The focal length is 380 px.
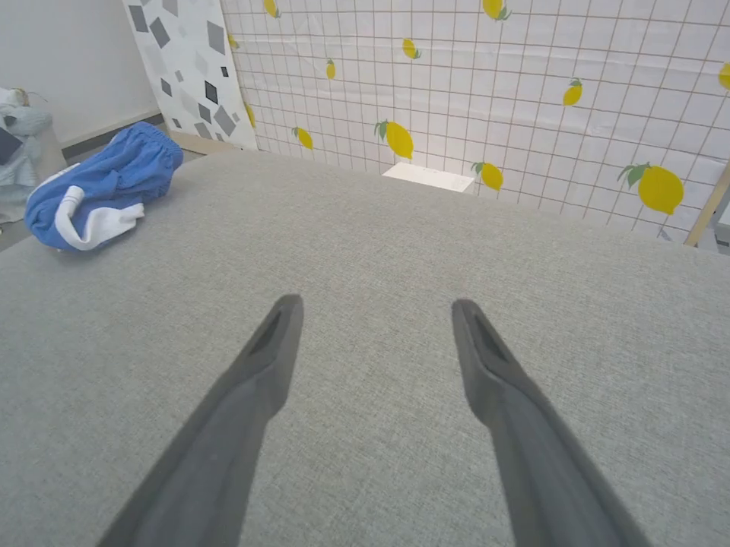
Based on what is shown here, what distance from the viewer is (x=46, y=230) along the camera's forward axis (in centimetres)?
33.5

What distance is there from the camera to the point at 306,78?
1.00 meters

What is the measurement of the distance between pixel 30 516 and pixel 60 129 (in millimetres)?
1892

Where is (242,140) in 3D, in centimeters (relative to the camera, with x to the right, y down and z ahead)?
(-41.6, -45.8, 128.3)

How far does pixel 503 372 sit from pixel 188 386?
8.60 inches

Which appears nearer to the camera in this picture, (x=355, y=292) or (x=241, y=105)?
(x=355, y=292)

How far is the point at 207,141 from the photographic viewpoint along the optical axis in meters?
1.40

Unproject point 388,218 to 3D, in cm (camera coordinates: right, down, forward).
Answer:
(2.4, -5.4, 37.0)

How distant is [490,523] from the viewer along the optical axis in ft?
0.56

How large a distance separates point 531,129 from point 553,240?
53.5cm

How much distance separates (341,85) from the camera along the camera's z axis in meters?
0.95

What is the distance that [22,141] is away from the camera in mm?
1125

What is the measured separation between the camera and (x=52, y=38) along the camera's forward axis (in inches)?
54.97

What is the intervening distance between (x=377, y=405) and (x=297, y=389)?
50 mm

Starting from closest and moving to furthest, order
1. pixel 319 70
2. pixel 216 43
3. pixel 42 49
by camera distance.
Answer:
pixel 319 70
pixel 216 43
pixel 42 49

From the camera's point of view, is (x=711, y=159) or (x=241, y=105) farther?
(x=241, y=105)

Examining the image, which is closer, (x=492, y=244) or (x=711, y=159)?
(x=492, y=244)

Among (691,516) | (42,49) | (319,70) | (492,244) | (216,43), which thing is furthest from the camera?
(42,49)

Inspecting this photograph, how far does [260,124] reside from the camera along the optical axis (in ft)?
3.91

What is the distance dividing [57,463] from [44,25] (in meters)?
1.88

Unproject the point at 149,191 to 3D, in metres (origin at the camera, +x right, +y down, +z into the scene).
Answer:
(-0.240, -0.092, 0.415)

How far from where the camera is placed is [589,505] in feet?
0.18

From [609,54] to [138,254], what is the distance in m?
0.78
